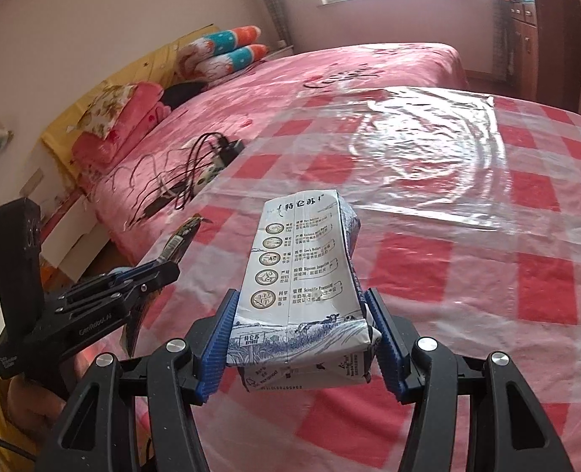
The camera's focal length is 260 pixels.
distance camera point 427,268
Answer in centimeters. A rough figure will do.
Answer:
Around 17 cm.
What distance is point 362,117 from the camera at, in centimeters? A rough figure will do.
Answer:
It's about 35 cm away.
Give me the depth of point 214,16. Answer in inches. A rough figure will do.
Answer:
Approximately 74 in.
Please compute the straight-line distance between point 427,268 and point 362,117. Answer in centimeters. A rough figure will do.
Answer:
About 28 cm, straight-line.
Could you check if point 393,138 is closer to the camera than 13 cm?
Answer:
No
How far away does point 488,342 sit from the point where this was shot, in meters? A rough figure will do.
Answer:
Estimated at 0.12 m.
